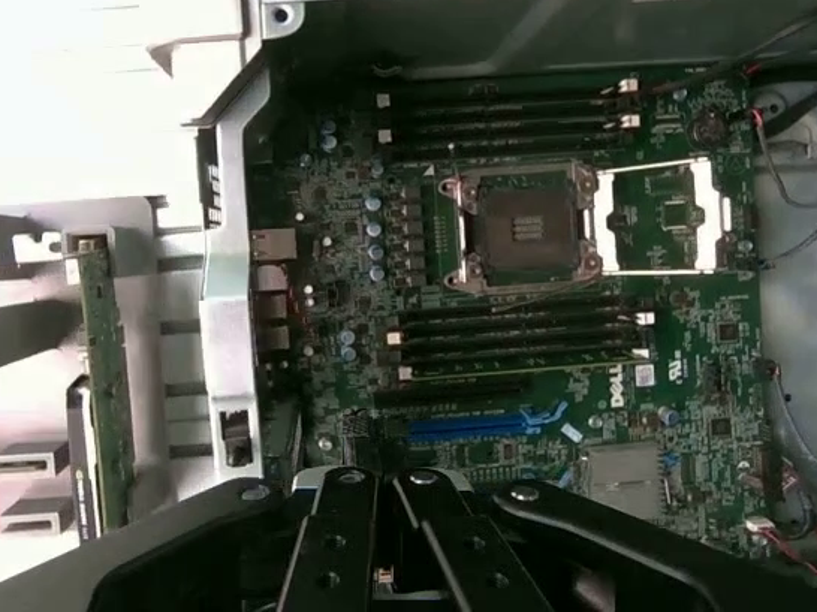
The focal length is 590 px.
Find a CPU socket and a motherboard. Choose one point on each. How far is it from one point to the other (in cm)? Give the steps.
CPU socket: pixel (519, 216), depth ≈ 35.2 cm
Motherboard: pixel (508, 267), depth ≈ 35.2 cm
Gap across the image ≈ 3.1 cm
Depth gap = 35.2 − 35.2 = 0.0 cm
Distance = √(gap across the image² + depth gap²) = √(3.1² + 0.0²) = 3.1 cm
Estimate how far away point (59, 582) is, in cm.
7.5
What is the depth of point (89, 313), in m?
0.288
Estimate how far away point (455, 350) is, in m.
0.352
